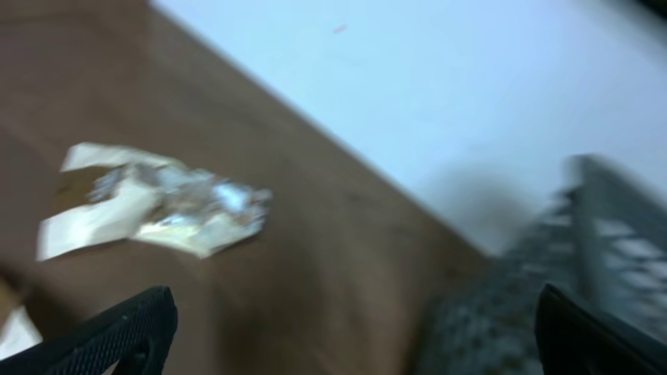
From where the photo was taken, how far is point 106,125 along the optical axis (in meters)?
0.427

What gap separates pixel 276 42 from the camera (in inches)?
22.87

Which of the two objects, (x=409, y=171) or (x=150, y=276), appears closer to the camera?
(x=150, y=276)

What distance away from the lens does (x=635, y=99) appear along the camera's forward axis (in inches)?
16.16

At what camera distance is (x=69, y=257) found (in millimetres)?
317

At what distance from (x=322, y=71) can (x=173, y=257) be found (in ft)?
1.230

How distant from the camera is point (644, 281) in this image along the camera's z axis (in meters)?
0.348

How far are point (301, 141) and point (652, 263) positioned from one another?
1.557 feet

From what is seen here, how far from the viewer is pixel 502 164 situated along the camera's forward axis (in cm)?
51.6

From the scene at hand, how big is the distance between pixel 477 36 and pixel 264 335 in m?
0.453

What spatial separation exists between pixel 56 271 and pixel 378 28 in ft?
1.589

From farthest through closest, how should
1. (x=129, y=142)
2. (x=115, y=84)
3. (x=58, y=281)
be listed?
(x=115, y=84) > (x=129, y=142) > (x=58, y=281)

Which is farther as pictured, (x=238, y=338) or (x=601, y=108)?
(x=601, y=108)

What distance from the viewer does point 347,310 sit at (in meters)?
0.417

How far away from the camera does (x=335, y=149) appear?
1.998ft

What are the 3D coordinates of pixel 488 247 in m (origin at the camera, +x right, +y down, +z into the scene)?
(0.272, 0.105, 0.603)

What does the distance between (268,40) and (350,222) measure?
34.7 cm

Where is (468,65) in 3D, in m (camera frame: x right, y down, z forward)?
(0.184, -0.172, 0.468)

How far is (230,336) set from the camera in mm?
340

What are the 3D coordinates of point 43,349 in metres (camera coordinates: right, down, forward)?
(-0.054, 0.030, 0.062)

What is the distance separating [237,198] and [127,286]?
0.476ft

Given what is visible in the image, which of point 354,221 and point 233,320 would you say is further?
point 354,221

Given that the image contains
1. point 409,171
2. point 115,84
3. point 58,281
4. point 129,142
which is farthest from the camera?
point 409,171
